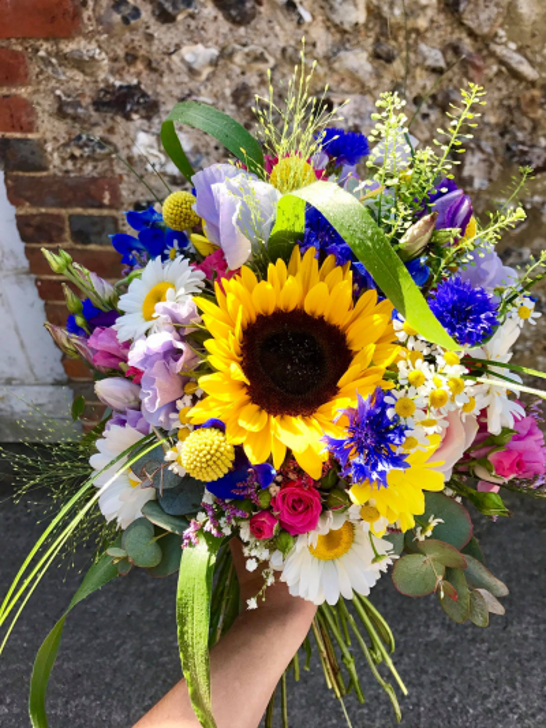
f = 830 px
End to end, the purple sweet pea seen at x=161, y=374 spans about 0.05 meters.
The real width of the large sunflower seen at x=292, y=357 is roughly 0.12 meters.
Edge to edge, the yellow craspedia ball seen at x=206, y=455 spans 0.03 meters.
The longest visible dimension of the white daisy seen at x=335, y=563 is 0.07 meters.
